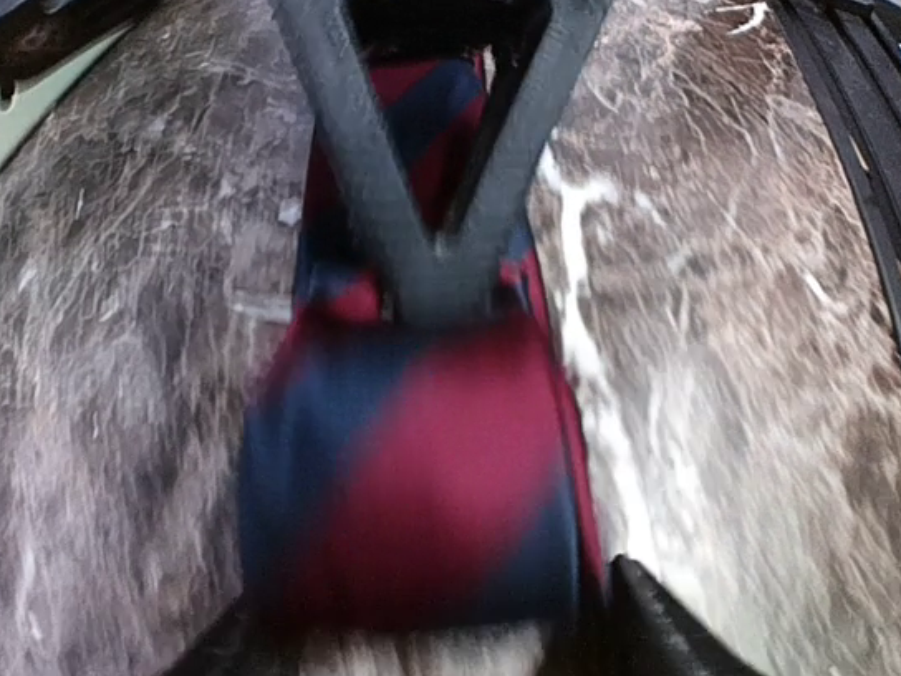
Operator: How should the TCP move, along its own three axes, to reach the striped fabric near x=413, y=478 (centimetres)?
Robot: left: 0.7 / up: 3.0 / back: 0.1
